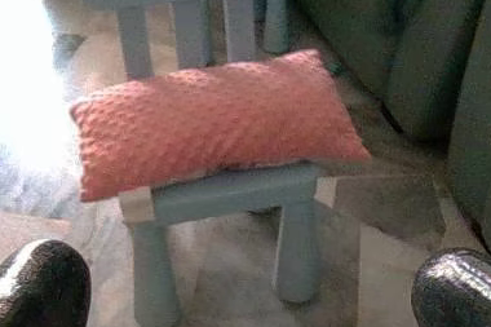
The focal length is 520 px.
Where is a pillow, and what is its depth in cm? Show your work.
Location: (155, 131)
Edge pixels: (80, 143), (342, 104)
Size in pixels = √((342 - 80)² + (143 - 104)²) = 265 px
True size ≈ 39.8 cm
Distance = focal length × true size / size in pixels = 520 × 39.8 / 265 = 78.1 cm
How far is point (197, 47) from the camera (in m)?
0.894
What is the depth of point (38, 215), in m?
1.173
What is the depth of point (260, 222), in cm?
113.4
